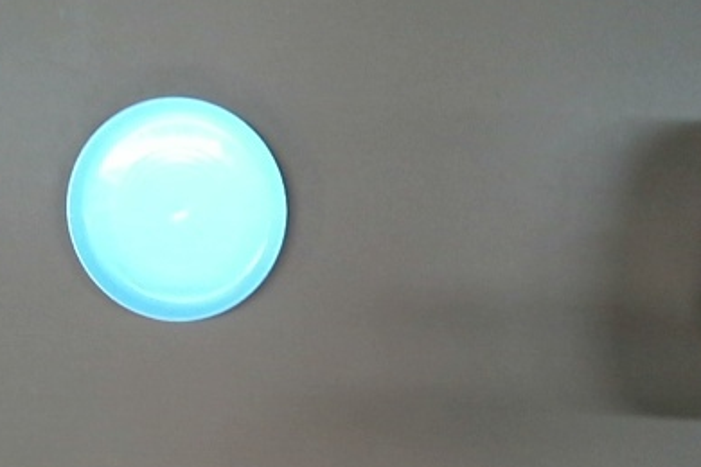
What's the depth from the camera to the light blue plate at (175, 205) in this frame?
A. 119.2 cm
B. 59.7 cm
B
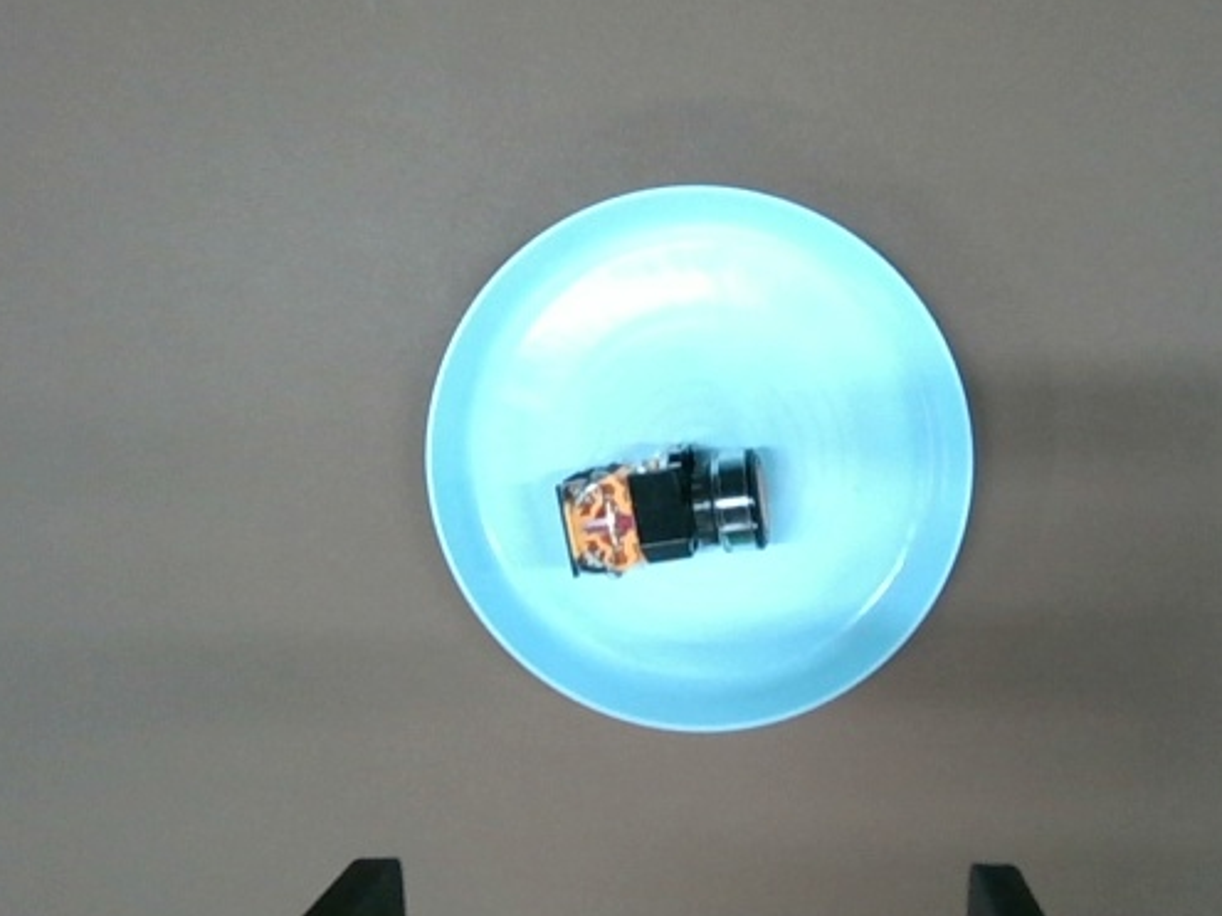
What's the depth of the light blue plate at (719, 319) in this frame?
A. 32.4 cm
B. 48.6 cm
A
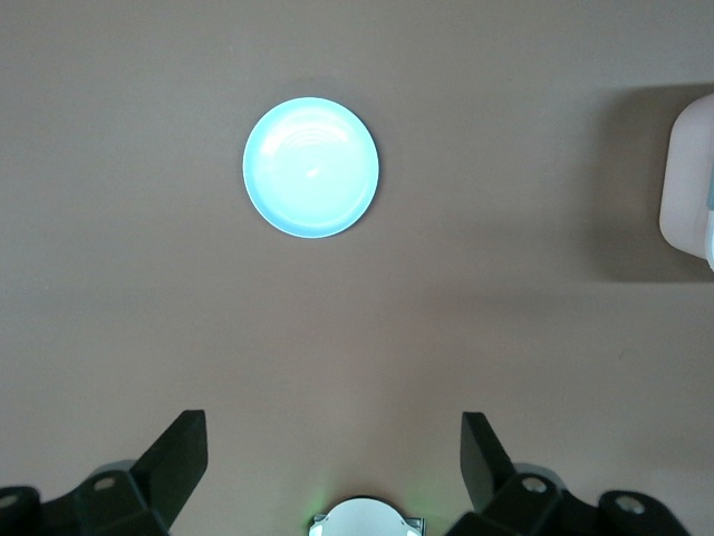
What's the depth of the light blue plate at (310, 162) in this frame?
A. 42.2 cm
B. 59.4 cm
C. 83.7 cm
B
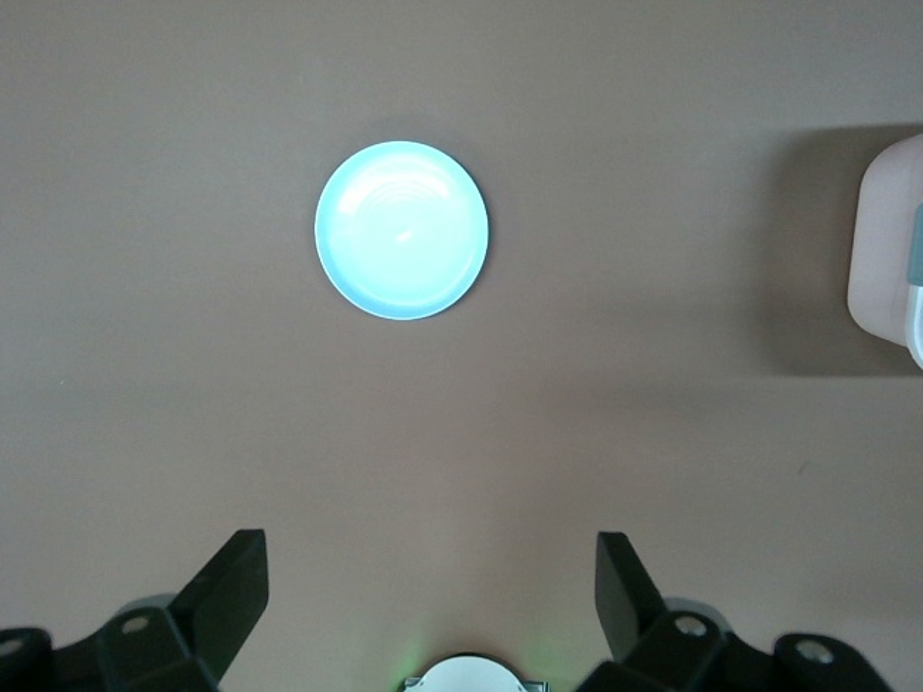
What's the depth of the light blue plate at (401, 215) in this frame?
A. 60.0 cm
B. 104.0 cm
A
